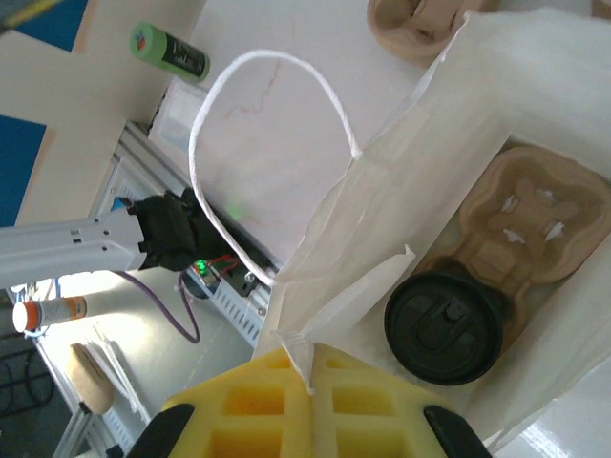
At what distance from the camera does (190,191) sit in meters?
0.59

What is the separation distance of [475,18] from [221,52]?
1.669 feet

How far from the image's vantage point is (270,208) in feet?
1.72

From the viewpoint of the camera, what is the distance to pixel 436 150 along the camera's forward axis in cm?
23.7

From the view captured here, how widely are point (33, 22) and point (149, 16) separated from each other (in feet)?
0.55

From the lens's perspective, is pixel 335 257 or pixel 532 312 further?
pixel 532 312

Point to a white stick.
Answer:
(355, 295)

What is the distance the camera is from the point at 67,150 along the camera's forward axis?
2.124 feet

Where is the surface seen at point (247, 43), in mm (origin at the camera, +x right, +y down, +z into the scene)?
(-82, -273, 549)

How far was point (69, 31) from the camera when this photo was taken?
54.5cm

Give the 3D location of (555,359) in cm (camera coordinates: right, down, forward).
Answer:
(13.5, 7.0, 19.9)

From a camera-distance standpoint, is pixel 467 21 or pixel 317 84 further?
pixel 317 84

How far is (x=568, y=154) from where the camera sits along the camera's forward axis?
11.44 inches

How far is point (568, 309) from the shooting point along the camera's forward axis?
0.802ft

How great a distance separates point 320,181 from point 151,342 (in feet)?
1.39

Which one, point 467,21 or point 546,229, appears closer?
point 467,21

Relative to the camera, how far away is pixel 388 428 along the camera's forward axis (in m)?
0.06

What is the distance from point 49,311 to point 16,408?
2468 mm
